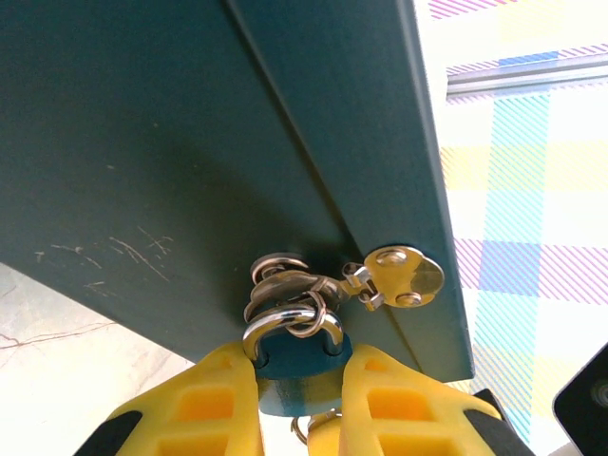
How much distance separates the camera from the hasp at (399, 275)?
In this image, the depth of the hasp at (399, 275) is roughly 77 millimeters.
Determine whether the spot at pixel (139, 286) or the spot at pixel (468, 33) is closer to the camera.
Of the spot at pixel (139, 286) and the spot at pixel (468, 33), the camera is closer to the spot at pixel (139, 286).
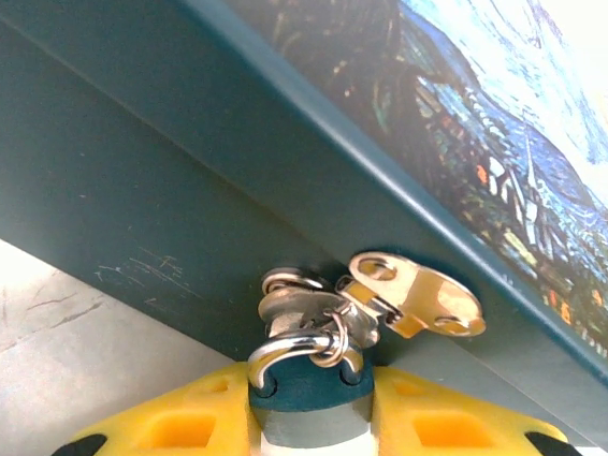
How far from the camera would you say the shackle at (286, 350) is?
The shackle at (286, 350) is at a depth of 75 millimeters.
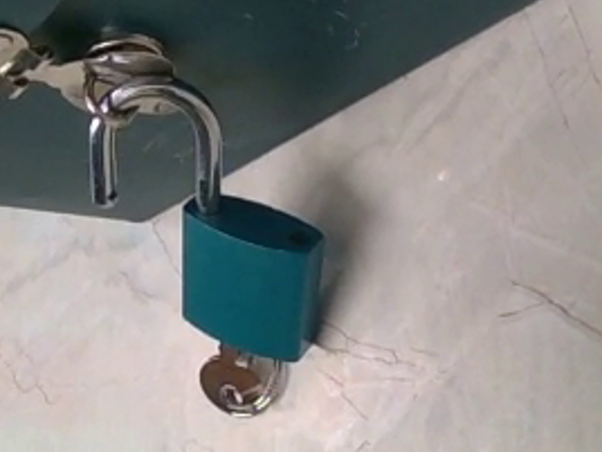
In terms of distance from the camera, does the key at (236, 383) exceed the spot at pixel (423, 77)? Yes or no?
yes
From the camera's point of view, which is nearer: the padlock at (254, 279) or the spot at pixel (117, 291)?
Between the spot at pixel (117, 291) and the padlock at (254, 279), the nearer to the camera turns out to be the padlock at (254, 279).
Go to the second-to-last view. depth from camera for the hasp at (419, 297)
The hasp at (419, 297) is at a depth of 60 millimeters.
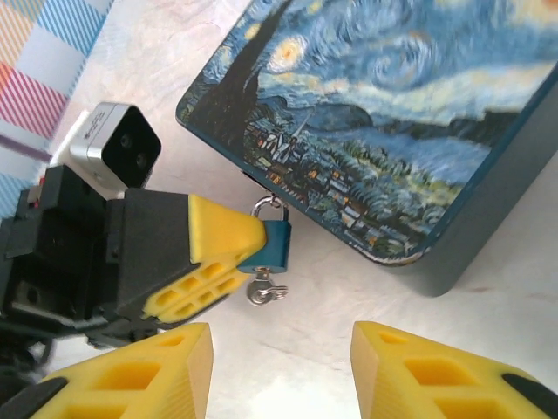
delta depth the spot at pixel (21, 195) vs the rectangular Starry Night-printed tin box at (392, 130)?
The camera's distance to the spot at pixel (21, 195) is greater than its distance to the rectangular Starry Night-printed tin box at (392, 130) by 26 millimeters.
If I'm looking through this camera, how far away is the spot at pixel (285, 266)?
The spot at pixel (285, 266) lies at roughly 165 millimeters from the camera.
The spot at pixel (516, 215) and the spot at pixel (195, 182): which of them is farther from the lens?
Of the two, the spot at pixel (516, 215) and the spot at pixel (195, 182), the farther is the spot at pixel (195, 182).
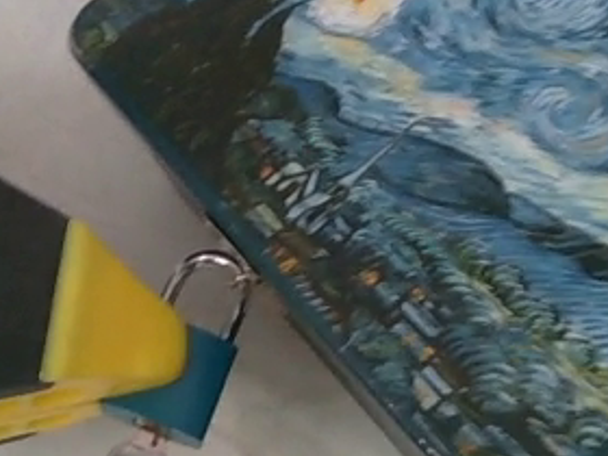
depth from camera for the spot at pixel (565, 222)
The spot at pixel (565, 222) has a depth from the camera of 163 millimeters.
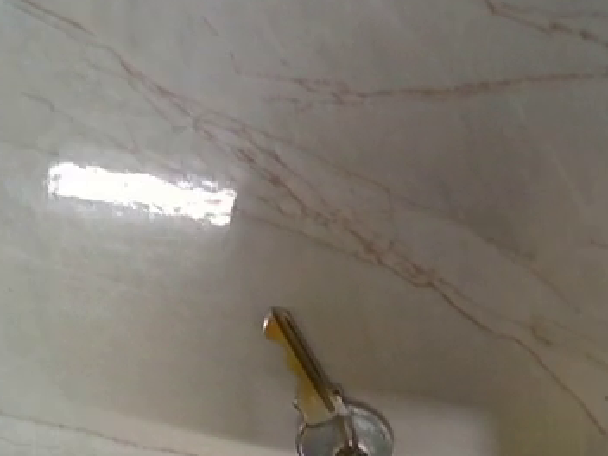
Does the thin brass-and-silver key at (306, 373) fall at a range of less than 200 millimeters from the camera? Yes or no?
yes
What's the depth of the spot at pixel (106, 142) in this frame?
In this image, the depth of the spot at pixel (106, 142) is roughly 88 millimeters.
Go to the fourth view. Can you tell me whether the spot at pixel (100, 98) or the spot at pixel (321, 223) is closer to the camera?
Of the spot at pixel (100, 98) and the spot at pixel (321, 223), the lower depth value goes to the spot at pixel (321, 223).
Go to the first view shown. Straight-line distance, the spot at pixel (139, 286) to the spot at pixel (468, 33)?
From the spot at pixel (139, 286) to the spot at pixel (468, 33) it is 680 millimeters.
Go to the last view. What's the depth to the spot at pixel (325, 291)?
The spot at pixel (325, 291) is at a depth of 90 millimeters.
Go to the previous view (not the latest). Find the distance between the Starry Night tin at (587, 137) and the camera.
The camera depth at the Starry Night tin at (587, 137) is 172 millimeters.
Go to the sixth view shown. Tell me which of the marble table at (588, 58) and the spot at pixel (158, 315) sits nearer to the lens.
The nearer to the camera, of the marble table at (588, 58) and the spot at pixel (158, 315), is the marble table at (588, 58).
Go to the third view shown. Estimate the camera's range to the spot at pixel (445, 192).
Looking through the camera, the spot at pixel (445, 192) is about 138 millimeters away.
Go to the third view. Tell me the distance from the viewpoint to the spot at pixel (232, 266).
The spot at pixel (232, 266) is at a depth of 147 millimeters.
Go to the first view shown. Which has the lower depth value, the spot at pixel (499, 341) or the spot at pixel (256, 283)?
Between the spot at pixel (499, 341) and the spot at pixel (256, 283), the one closer to the camera is the spot at pixel (256, 283).
